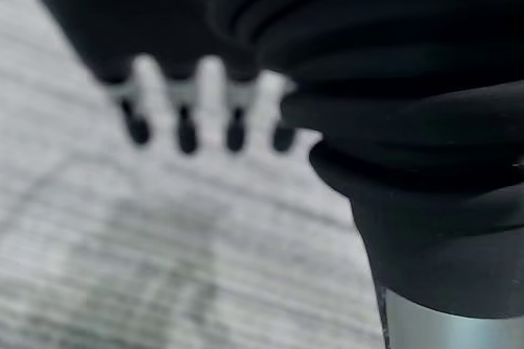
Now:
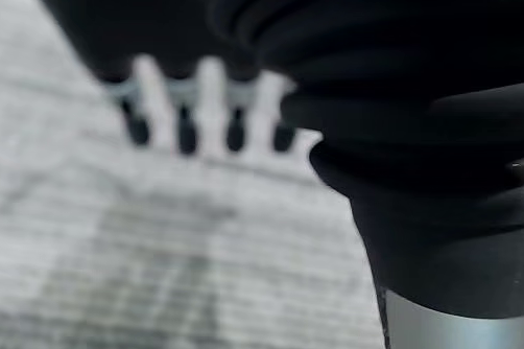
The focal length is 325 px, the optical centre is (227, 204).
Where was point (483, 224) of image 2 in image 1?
on the gripper
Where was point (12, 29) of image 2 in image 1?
hidden
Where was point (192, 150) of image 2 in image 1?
on the gripper
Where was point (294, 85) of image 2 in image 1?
on the gripper
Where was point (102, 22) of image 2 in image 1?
on the gripper
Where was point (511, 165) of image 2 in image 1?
on the gripper
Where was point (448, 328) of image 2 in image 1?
on the gripper
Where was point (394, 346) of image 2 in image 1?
on the gripper
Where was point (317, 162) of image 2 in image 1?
on the gripper
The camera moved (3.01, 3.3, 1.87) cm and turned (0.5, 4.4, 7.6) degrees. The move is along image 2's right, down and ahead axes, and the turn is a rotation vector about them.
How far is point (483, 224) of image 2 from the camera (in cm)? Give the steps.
In image 1: it moves with the camera, so can't triangulate
Estimated depth ≈ 5.6 cm
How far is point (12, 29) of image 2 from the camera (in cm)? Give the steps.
In image 1: hidden, so can't triangulate
Estimated depth ≈ 22.8 cm
